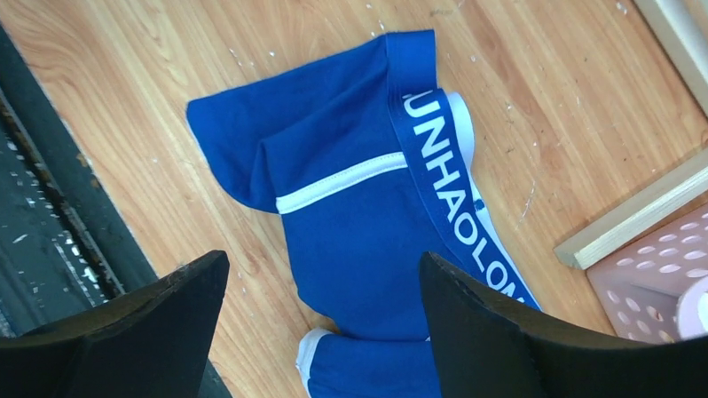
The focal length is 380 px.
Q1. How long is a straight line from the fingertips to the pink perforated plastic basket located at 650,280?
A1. 17.2 cm

